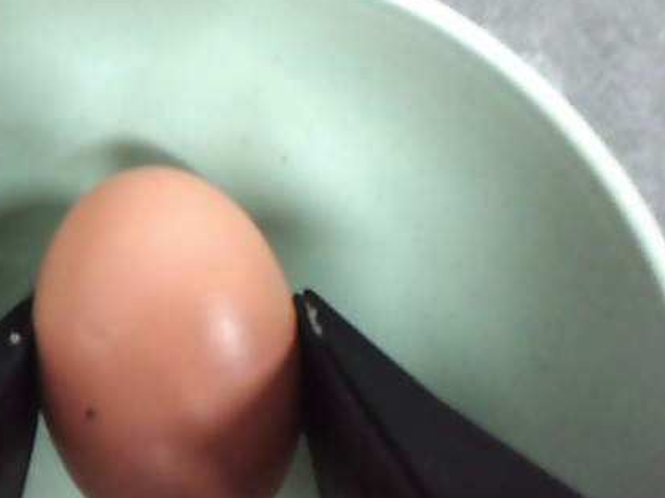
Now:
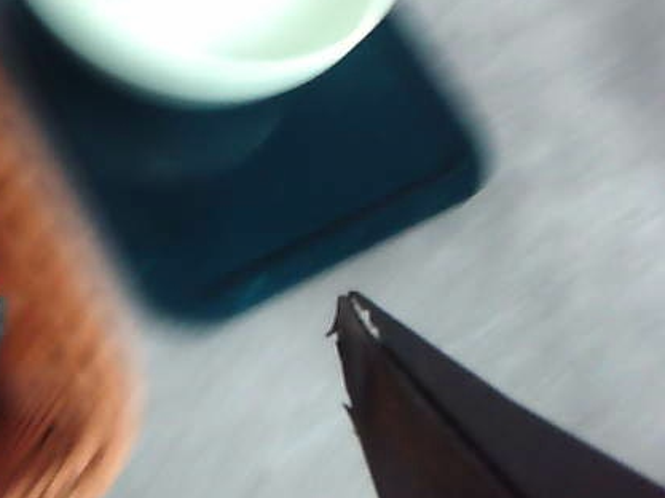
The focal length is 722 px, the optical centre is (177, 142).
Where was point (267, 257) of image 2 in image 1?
out of view
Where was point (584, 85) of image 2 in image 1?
out of view
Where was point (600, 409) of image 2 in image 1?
out of view
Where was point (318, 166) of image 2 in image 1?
out of view
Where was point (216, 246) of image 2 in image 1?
out of view
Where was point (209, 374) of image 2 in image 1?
out of view
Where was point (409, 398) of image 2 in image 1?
on the gripper
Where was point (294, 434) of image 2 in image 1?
out of view
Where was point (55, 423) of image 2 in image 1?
out of view
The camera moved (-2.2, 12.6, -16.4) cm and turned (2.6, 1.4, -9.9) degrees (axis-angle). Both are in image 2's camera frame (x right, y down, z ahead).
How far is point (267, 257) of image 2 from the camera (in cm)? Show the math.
Same point in image 1: out of view, so can't triangulate
Estimated depth ~ 27.6 cm
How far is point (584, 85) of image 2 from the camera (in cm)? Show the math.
Same point in image 1: out of view, so can't triangulate
Estimated depth ~ 33.8 cm
